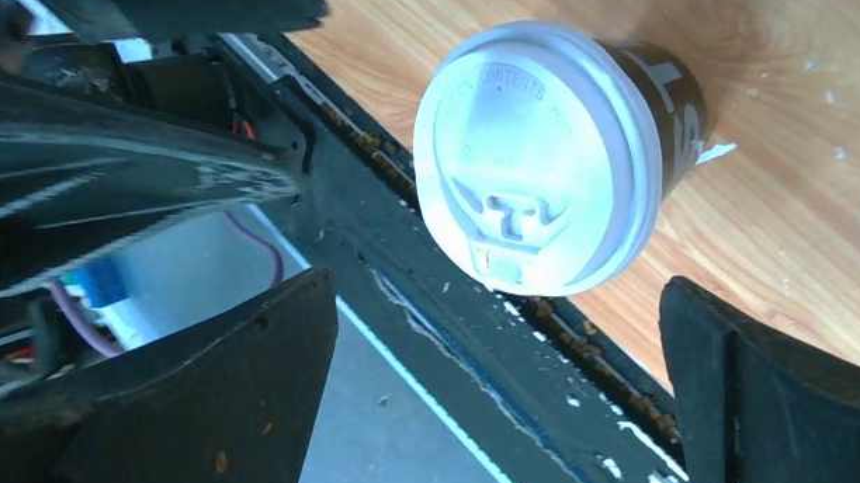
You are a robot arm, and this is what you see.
Can you see if the white lid near (x=537, y=135) is left of the fingertips? -> no
Looking at this photo, what's the depth of the white lid near (x=537, y=135)? No need to be exact. Answer in a sentence. -> I'd say 18 cm.
